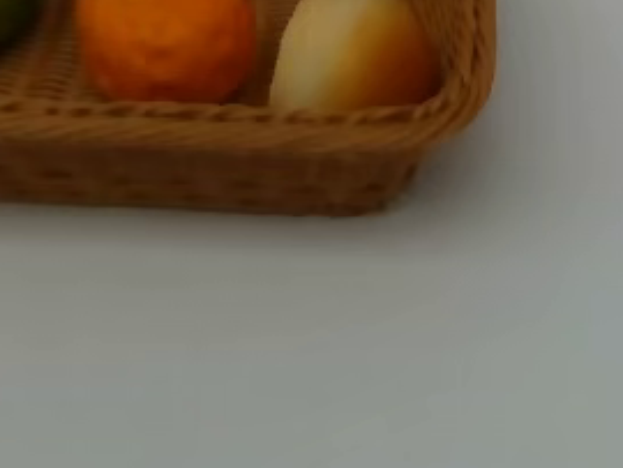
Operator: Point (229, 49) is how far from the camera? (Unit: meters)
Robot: 0.554
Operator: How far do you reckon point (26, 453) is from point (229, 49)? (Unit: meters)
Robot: 0.181
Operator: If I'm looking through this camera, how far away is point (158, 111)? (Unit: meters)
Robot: 0.496
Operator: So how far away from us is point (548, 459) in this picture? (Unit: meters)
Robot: 0.462
